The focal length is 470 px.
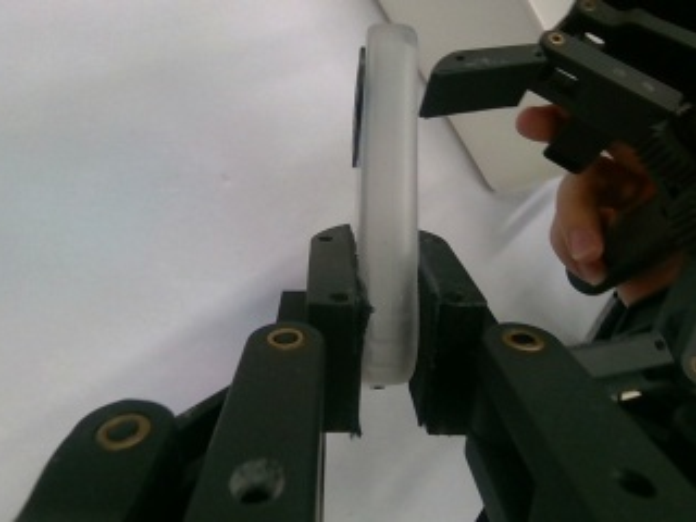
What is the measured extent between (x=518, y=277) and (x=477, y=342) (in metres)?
0.306

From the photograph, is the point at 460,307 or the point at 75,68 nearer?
the point at 460,307

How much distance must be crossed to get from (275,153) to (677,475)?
24.5 cm

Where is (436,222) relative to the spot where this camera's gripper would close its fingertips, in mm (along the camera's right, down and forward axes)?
(55, -28, 215)

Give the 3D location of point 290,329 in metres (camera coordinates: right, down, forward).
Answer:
(-0.009, 0.011, 0.075)

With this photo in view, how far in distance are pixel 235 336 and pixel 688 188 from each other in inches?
7.50

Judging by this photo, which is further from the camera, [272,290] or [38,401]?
[272,290]

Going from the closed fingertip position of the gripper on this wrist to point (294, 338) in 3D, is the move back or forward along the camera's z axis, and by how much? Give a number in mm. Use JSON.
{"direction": "back", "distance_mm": 37}

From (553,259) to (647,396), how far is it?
284mm

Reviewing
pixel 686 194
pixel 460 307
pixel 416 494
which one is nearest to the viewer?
pixel 460 307

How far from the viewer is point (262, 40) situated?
28.1cm

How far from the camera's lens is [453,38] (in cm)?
31.6

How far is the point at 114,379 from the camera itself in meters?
0.195

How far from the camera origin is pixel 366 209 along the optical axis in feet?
0.299

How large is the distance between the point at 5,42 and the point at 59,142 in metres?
0.050

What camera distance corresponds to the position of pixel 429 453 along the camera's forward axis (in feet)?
0.922

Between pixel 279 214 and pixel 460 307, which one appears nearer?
pixel 460 307

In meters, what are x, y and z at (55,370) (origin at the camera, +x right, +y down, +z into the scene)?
(-0.118, 0.044, 0.183)

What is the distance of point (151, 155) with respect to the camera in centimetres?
22.6

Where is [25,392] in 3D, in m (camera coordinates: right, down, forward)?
(-0.125, 0.051, 0.176)

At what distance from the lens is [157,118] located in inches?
9.15

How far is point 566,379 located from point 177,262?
192mm

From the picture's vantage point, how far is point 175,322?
8.44 inches

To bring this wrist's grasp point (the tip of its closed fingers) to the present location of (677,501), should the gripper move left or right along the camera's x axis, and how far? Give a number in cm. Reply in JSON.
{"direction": "right", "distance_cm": 2.7}

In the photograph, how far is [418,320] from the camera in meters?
0.089

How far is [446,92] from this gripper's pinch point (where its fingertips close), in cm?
8.9

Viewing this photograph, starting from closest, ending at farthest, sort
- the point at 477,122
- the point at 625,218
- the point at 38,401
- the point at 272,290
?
the point at 38,401, the point at 625,218, the point at 272,290, the point at 477,122
